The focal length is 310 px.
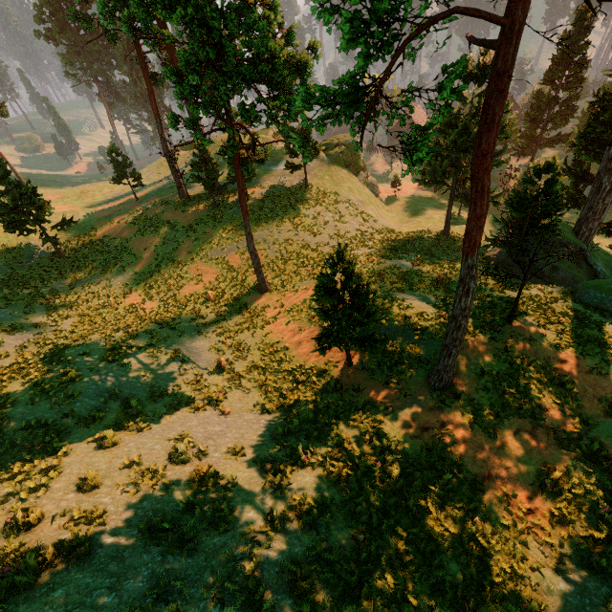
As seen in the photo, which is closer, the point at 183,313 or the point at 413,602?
the point at 413,602

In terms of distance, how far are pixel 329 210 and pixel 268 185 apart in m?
8.81

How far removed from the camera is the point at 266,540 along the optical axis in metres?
7.34

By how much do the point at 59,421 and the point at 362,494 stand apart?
11.3m

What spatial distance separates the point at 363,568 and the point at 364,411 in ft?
17.7

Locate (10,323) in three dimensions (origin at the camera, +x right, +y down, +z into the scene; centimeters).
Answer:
(-1773, 106, 1839)

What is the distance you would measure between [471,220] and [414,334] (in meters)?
7.46

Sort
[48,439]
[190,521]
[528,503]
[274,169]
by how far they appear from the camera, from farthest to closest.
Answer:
1. [274,169]
2. [48,439]
3. [528,503]
4. [190,521]

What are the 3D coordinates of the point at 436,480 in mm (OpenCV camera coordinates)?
(3906, 5222, 9156)

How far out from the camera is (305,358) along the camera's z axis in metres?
16.2

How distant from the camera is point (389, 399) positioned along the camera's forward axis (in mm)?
12234

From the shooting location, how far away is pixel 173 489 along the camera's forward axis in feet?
28.0

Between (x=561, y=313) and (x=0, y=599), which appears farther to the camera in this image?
(x=561, y=313)

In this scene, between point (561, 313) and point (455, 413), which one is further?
point (561, 313)

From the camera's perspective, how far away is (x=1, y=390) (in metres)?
12.4

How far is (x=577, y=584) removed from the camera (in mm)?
7066

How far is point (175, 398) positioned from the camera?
544 inches

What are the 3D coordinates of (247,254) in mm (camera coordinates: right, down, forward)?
(-5225, -4545, 27188)

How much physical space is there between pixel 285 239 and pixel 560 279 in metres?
21.8

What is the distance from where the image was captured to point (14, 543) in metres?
6.48

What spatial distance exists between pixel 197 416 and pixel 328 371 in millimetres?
6080

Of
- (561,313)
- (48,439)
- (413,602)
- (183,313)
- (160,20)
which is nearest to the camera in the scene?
(413,602)

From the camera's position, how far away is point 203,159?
28.6 m
